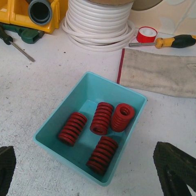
Q: Can you tell me the distance from the gripper's fingers to the glove near (167,73) (cm)?
A: 32.1
Q: I want to know the distance between the gripper fingertips and the teal tray near (59,108). Answer in cm.
A: 13.9
